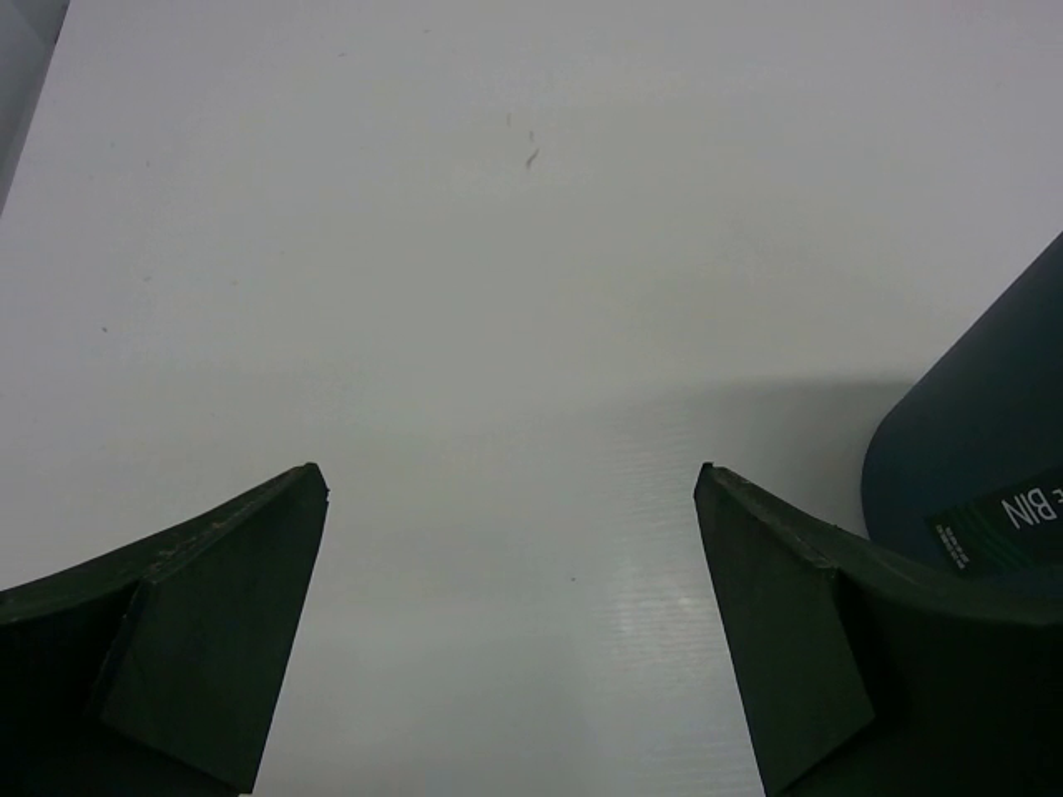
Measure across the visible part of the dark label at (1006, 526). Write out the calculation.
Real size ≈ 2.5 cm
Edge pixels: (993, 491), (1021, 568)
Size in pixels = sqrt((1021 - 993)^2 + (568 - 491)^2) = 82 px
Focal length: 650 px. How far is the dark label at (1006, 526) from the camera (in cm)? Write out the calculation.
Depth = focal length * real size / size in pixels = 650 * 2.5 / 82 = 19.8 cm
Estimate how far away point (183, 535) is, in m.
0.102
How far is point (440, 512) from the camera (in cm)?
32.9
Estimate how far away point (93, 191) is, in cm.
43.1
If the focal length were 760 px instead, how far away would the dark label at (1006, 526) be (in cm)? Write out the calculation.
Depth = focal length * real size / size in pixels = 760 * 2.5 / 82 = 23.2 cm
